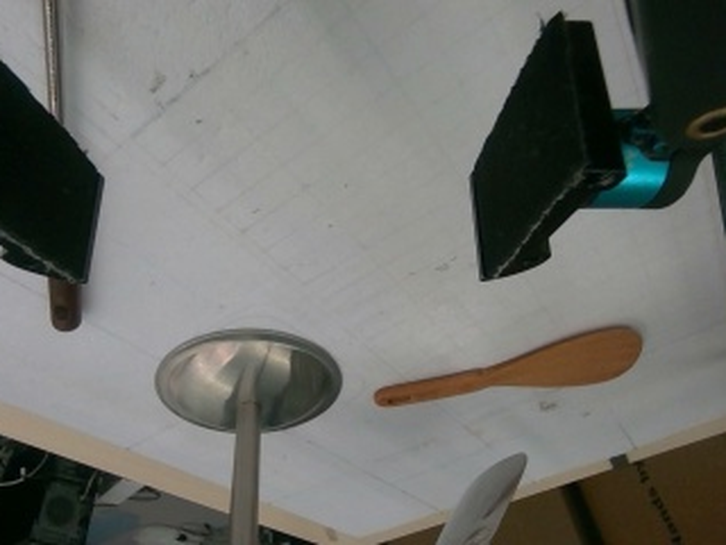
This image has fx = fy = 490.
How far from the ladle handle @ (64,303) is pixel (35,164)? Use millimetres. The Euclidean distance from pixel (35,164) to the ladle handle @ (64,303) measures 243 millimeters.
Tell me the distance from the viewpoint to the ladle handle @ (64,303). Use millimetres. In camera coordinates, the ladle handle @ (64,303) has a depth of 285 millimeters.
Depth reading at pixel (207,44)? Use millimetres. The range from the camera to pixel (207,44) is 210 millimeters.
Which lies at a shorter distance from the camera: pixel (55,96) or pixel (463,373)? Depth-wise, of pixel (55,96) and pixel (463,373), the nearer is pixel (55,96).
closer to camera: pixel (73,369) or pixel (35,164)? Comparing pixel (73,369) and pixel (35,164), the smaller distance from the camera belongs to pixel (35,164).
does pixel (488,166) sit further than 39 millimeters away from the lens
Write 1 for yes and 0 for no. 1
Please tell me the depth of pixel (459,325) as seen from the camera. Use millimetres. The picture puts pixel (459,325) at a depth of 374 millimeters.
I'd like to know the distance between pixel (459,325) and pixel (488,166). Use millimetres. As the crow flies, pixel (459,325) to pixel (488,166) is 292 millimeters.
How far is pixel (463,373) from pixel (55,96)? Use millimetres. Going straight from pixel (463,373) to pixel (55,96) covers 342 millimeters.
